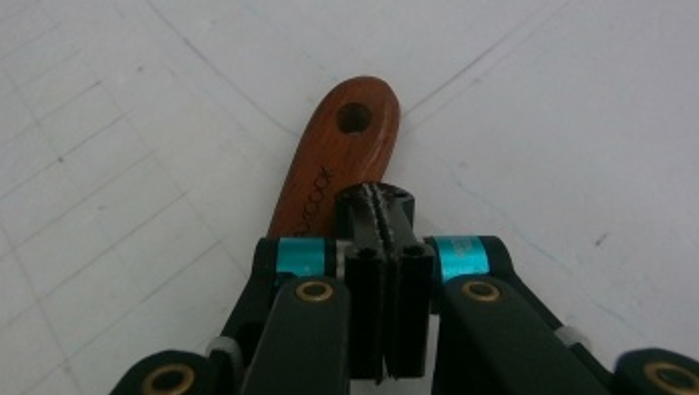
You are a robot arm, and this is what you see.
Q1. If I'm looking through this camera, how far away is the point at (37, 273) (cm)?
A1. About 11.5 centimetres.

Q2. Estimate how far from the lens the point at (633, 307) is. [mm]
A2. About 103 millimetres.

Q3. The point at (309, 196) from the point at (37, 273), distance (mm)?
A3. About 82 millimetres.

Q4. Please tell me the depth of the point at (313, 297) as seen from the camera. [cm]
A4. About 6.5 centimetres.

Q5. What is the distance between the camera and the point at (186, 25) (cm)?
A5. About 15.5 centimetres.

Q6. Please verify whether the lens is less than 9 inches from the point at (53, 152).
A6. Yep.

